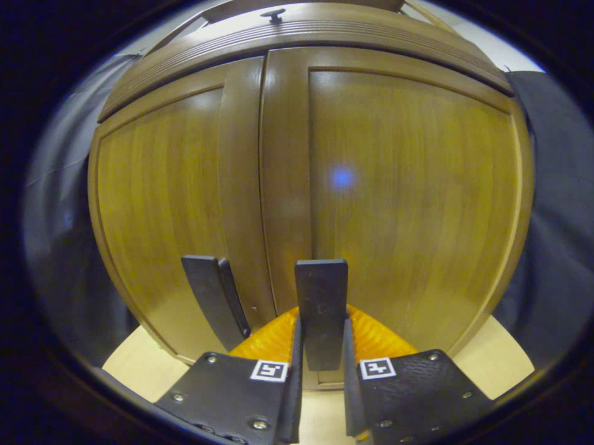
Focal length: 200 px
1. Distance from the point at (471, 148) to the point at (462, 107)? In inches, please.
1.7 inches.
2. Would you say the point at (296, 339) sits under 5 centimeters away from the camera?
No.
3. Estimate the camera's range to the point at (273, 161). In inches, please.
5.1 inches.
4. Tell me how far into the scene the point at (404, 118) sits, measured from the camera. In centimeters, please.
10.9 centimeters.
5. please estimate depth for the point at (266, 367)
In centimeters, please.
6.2 centimeters.
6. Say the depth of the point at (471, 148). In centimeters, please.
10.4 centimeters.
